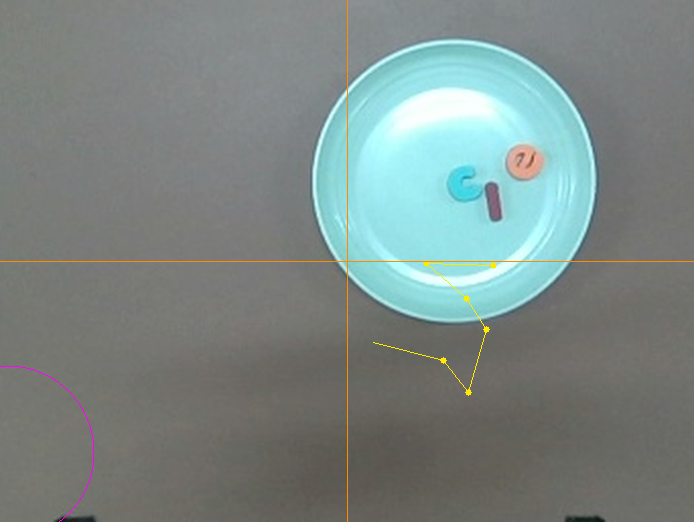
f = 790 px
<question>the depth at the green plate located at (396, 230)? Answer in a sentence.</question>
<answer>Its depth is about 0.571 m.</answer>
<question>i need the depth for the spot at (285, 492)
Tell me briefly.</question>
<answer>Close to 0.608 m.</answer>
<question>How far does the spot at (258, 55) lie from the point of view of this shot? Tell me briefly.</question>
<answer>Estimated at 0.568 m.</answer>
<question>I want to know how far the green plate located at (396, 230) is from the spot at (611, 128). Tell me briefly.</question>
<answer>0.173 m</answer>
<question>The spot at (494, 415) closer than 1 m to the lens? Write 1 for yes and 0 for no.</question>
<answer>1</answer>
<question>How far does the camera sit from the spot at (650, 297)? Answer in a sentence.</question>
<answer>I'd estimate 0.573 m.</answer>
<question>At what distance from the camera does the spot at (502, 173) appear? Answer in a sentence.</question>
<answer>It's 0.562 m away.</answer>
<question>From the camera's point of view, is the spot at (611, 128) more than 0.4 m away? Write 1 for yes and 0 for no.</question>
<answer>1</answer>
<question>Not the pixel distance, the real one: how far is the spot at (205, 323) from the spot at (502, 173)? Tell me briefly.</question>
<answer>Approximately 0.246 m.</answer>
